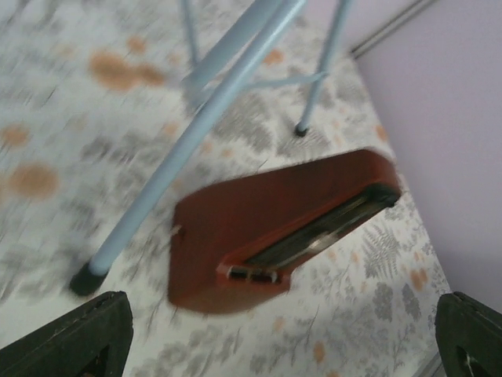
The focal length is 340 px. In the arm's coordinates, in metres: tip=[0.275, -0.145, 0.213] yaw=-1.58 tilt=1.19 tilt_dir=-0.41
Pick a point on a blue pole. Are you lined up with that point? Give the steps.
Blue pole: at (89, 279)
Spot straight below the gripper: (68, 368)
Error right in the picture ≈ -0.009 m, ignoring height (the point only appears right of the landing spot because of the viewpoint)
Error up in the picture ≈ 0.053 m
Picture right, in the arm's axes = (cos(yaw), sin(yaw)) = (cos(-1.58), sin(-1.58)) = (-0.009, -1.000)
Picture up, in the arm's axes = (-sin(yaw), cos(yaw)) = (1.000, -0.009)
Move = error right × picture right + error up × picture up = -0.009 × (-0.009, -1.000) + 0.053 × (1.000, -0.009) = (0.053, 0.009) m
Goal = tip + move = (0.275, -0.145) + (0.053, 0.009) = (0.328, -0.136) m
Length of the move = √(0.053² + 0.009²) = 0.054 m
Lined up (within 0.02 m)? 0.054 ≥ 0.02, so no
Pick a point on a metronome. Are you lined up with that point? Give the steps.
Metronome: at (259, 220)
Spot straight below the gripper: (68, 368)
Error right in the picture ≈ 0.068 m
Error up in the picture ≈ 0.093 m
Picture right, in the arm's axes = (cos(yaw), sin(yaw)) = (cos(-1.58), sin(-1.58)) = (-0.009, -1.000)
Picture up, in the arm's axes = (-sin(yaw), cos(yaw)) = (1.000, -0.009)
Move = error right × picture right + error up × picture up = 0.068 × (-0.009, -1.000) + 0.093 × (1.000, -0.009) = (0.092, -0.069) m
Goal = tip + move = (0.275, -0.145) + (0.092, -0.069) = (0.367, -0.214) m
Length of the move = √(0.092² + (-0.069)²) = 0.115 m
Lined up (within 0.02 m)? 0.115 ≥ 0.02, so no
